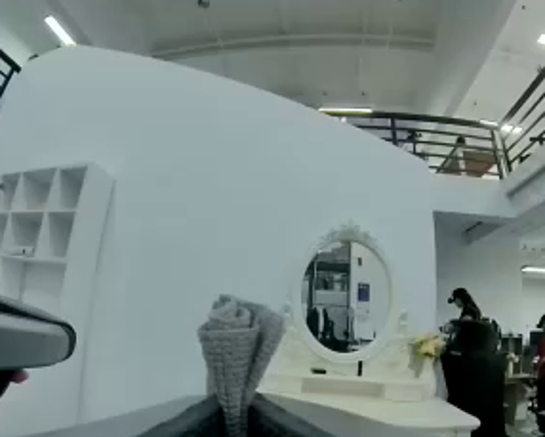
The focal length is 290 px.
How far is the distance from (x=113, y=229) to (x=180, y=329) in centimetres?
77.7

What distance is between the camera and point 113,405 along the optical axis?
131.5cm

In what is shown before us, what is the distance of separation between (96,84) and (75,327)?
6.515 ft

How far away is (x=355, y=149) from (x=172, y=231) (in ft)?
3.934

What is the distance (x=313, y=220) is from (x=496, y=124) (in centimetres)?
360.6

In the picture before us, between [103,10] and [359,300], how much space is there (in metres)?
4.947

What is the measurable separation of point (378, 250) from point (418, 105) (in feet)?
13.970

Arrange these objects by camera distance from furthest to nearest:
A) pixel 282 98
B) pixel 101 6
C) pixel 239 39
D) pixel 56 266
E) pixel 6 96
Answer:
pixel 239 39
pixel 101 6
pixel 6 96
pixel 282 98
pixel 56 266

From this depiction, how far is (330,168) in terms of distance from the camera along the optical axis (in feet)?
5.554

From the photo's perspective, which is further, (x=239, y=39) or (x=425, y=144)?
(x=239, y=39)

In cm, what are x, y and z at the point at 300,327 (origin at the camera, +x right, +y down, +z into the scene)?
(14.2, 53.1, 135.4)

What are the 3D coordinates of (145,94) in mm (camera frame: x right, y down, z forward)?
(-948, -973, 2036)

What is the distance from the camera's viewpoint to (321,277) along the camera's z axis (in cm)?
148.9

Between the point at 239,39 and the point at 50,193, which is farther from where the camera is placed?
the point at 239,39

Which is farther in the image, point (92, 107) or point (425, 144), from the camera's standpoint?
point (425, 144)

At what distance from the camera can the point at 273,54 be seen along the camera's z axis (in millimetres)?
4502

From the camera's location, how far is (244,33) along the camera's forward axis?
434.5 cm

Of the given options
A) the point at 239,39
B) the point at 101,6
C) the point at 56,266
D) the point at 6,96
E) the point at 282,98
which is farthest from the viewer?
the point at 239,39

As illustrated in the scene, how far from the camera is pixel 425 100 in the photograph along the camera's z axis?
14.463 feet

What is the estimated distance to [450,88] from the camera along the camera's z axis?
3.759 metres

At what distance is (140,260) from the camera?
1588mm

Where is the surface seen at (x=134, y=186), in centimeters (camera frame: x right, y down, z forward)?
(-89.2, -22.6, 175.9)

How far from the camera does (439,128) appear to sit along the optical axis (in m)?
3.791
